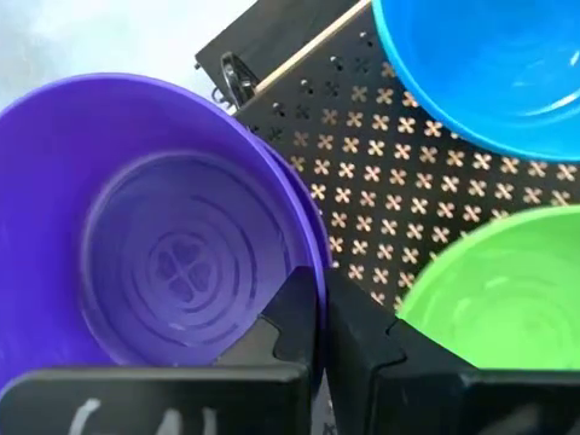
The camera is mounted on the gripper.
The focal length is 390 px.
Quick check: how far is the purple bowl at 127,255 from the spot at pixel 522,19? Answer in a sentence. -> A string stretched from the purple bowl at 127,255 to the spot at pixel 522,19 would measure 7.0 inches.
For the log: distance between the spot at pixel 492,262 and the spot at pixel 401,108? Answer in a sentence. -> The distance separating the spot at pixel 492,262 and the spot at pixel 401,108 is roughly 2.9 inches.
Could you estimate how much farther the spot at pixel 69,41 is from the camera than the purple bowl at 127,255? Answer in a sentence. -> The spot at pixel 69,41 is farther from the camera than the purple bowl at 127,255 by 37.1 inches.
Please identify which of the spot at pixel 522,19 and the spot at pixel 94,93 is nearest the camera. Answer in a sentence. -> From the camera's viewpoint, the closer of the spot at pixel 522,19 and the spot at pixel 94,93 is the spot at pixel 94,93.
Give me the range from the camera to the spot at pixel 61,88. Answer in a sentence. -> The range from the camera to the spot at pixel 61,88 is 4.1 inches.
